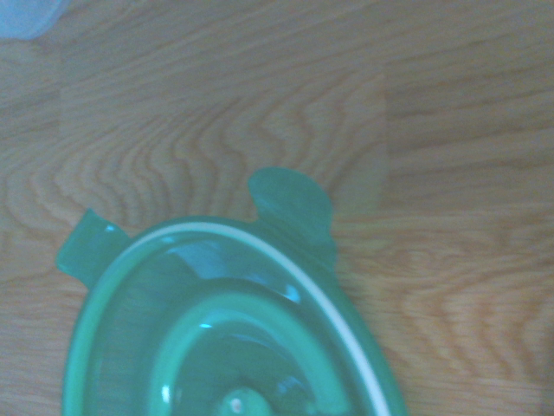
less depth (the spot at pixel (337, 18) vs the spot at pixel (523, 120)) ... the spot at pixel (523, 120)
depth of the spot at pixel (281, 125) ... 22.8 cm
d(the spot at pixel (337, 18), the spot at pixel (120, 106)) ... 14.0 cm
